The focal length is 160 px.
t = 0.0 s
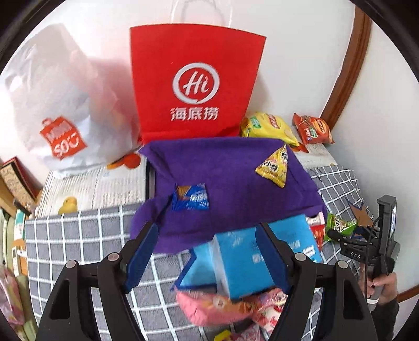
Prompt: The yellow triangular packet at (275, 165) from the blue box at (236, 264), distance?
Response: approximately 0.225 m

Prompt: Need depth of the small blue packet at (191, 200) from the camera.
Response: approximately 0.262 m

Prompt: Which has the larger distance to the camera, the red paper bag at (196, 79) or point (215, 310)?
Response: the red paper bag at (196, 79)

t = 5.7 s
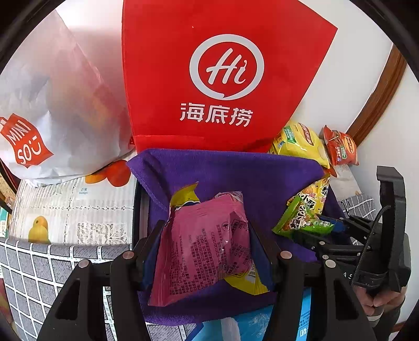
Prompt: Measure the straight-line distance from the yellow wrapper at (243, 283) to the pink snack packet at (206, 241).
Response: approximately 0.050 m

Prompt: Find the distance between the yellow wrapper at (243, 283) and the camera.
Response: approximately 0.101 m

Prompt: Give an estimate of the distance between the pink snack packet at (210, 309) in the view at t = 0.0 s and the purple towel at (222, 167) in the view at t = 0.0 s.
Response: approximately 0.262 m

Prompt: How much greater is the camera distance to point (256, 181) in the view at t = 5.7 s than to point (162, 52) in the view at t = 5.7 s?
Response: approximately 0.135 m

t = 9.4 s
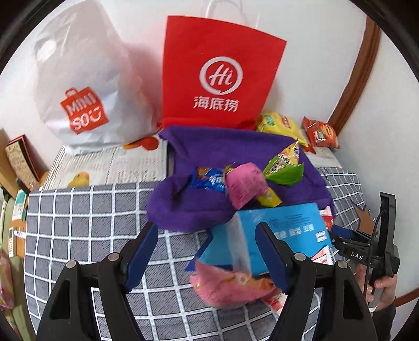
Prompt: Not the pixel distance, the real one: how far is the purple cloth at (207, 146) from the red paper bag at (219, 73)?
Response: approximately 0.159 m

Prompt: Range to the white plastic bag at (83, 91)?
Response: approximately 0.180 m

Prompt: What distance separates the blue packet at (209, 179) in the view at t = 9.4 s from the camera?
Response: approximately 0.272 m

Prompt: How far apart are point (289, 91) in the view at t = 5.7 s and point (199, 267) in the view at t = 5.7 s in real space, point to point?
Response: approximately 0.216 m

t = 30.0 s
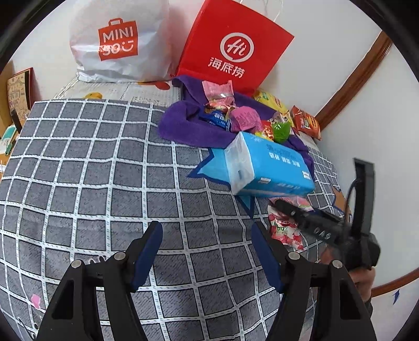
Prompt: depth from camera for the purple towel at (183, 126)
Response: approximately 0.227 m

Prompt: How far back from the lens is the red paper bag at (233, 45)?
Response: approximately 0.276 m

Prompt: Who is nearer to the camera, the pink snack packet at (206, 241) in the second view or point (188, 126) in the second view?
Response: the pink snack packet at (206, 241) in the second view

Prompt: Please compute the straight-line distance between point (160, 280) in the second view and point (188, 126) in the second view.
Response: approximately 0.182 m

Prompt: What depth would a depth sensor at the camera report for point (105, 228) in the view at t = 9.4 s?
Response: approximately 0.203 m

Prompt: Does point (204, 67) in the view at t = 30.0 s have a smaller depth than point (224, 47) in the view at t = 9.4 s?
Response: no

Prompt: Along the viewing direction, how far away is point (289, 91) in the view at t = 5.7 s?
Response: approximately 0.164 m

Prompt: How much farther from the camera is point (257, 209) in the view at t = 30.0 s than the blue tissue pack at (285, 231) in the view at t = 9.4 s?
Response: 0.050 m

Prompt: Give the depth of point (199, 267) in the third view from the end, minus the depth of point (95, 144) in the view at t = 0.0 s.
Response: -0.162 m

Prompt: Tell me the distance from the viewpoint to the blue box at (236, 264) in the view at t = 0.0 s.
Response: approximately 0.171 m

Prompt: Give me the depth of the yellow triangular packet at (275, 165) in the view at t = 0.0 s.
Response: approximately 0.316 m

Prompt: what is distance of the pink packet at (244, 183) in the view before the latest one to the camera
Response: approximately 0.221 m

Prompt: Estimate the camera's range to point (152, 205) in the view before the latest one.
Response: approximately 0.213 m

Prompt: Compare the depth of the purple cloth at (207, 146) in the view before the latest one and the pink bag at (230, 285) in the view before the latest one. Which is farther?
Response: the purple cloth

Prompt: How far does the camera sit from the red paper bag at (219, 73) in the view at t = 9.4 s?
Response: approximately 0.259 m

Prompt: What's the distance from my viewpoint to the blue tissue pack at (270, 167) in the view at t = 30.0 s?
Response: approximately 0.211 m

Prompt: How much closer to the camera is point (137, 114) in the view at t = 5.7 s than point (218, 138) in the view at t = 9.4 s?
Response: 0.178 m

